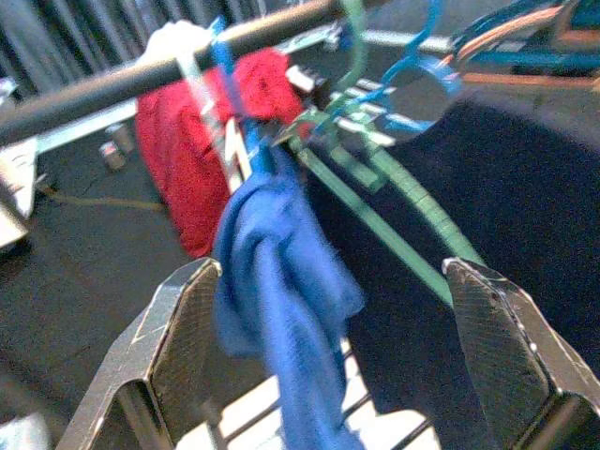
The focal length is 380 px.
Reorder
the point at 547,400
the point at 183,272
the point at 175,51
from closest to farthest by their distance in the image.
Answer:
the point at 547,400, the point at 183,272, the point at 175,51

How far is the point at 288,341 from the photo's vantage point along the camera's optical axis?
0.155 m

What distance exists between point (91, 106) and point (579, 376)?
239 mm

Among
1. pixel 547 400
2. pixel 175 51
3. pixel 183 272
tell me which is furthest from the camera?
pixel 175 51

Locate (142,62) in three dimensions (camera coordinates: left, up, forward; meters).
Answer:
(0.091, 0.093, 0.218)

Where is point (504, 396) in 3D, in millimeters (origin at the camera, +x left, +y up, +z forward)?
(-44, -37, 79)

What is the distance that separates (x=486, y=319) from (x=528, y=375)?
18 millimetres

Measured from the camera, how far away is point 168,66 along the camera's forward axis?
22.1cm

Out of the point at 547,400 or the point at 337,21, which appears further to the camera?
the point at 337,21

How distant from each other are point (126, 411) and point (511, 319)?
7.7 centimetres

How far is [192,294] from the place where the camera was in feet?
0.291

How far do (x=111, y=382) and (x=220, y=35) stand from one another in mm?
216

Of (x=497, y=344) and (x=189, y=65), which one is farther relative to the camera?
(x=189, y=65)

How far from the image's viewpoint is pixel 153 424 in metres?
0.072

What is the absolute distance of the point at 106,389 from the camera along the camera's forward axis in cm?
6.6

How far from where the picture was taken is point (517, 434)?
0.074 metres

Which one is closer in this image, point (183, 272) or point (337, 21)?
point (183, 272)

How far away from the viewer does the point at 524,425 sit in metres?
0.072

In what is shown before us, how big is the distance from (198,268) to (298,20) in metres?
0.212

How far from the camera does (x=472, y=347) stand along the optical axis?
95mm

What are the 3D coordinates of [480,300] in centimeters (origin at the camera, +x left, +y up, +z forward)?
(-4.4, -1.9, 9.1)

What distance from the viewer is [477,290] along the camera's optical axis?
93 millimetres
